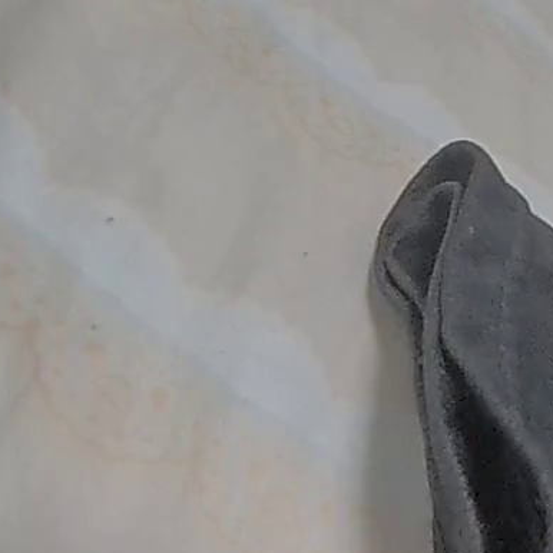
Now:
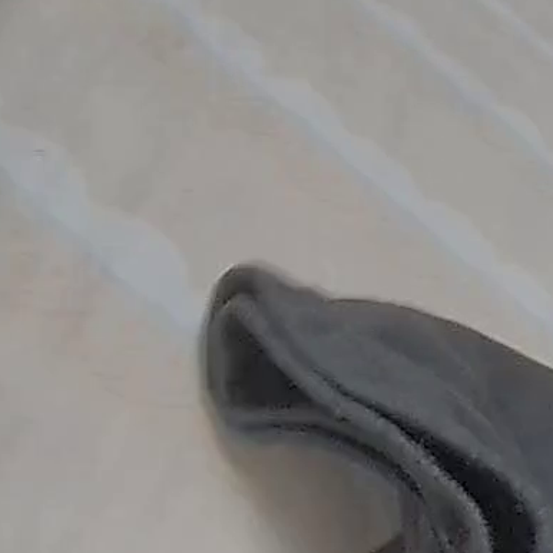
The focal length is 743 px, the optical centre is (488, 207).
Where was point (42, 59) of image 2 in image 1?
[96, 86]
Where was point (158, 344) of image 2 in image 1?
[301, 483]
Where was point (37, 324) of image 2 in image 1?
[139, 482]
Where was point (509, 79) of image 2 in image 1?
out of view
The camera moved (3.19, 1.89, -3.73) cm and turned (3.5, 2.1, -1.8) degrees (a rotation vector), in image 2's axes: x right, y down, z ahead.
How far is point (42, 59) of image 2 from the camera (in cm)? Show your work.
Same point in image 1: (96, 86)
Lens distortion: too large to triangulate
Estimated depth ≈ 16.1 cm
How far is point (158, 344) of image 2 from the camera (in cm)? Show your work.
Same point in image 1: (301, 483)
Lens distortion: too large to triangulate
Estimated depth ≈ 13.7 cm
